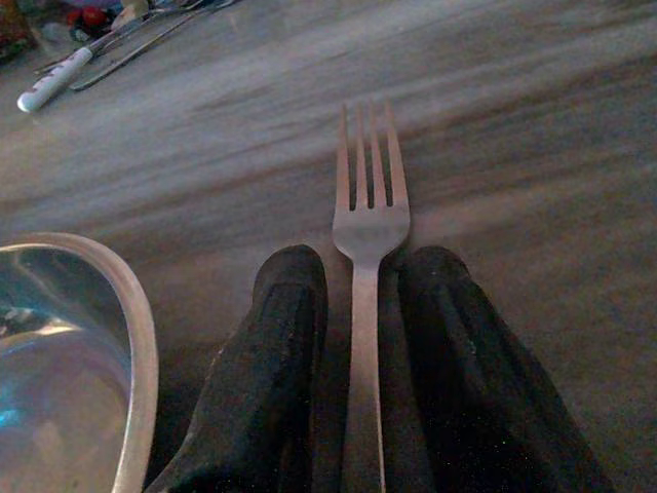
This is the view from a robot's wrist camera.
[request] Please give distance of the steel bowl at x=62, y=358 from the fork at x=370, y=204. Report lengths in centimetres. Just the number.
[reply] 9.8
[request] distance camera the spot at pixel x=606, y=283
Report lengths in centimetres. Just the number.
[reply] 9.0
[request] Give me the depth of the spot at pixel x=457, y=282. Report lengths in centimetres. Just the number.
[reply] 8.6
[request] Calculate the distance from the spot at pixel x=159, y=211 to the spot at pixel x=479, y=305. Report lengths in centimetres. Just the number.
[reply] 12.2
[request] depth from camera for the spot at pixel x=159, y=211
Report lengths in centimetres. Just the number.
[reply] 15.5
